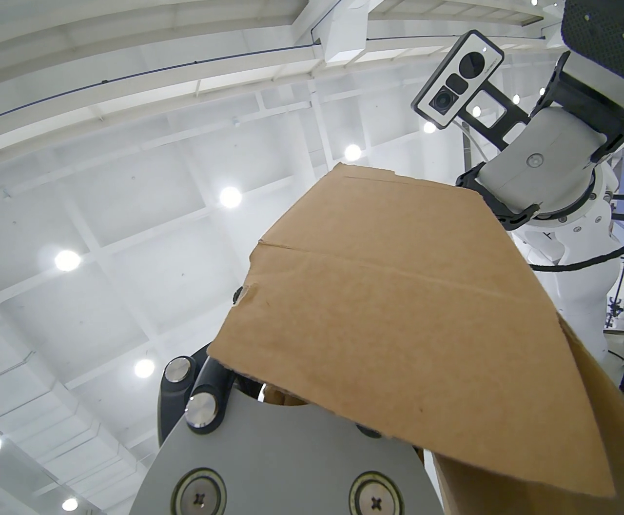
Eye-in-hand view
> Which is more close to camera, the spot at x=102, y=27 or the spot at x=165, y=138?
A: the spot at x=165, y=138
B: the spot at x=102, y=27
B: the spot at x=102, y=27
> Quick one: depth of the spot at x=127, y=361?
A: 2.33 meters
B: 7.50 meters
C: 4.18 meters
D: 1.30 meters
C: 4.18 meters
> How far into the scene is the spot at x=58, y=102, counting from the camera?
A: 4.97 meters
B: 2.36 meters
B: 2.36 meters
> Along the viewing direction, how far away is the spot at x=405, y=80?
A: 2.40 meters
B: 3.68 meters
B: 3.68 meters
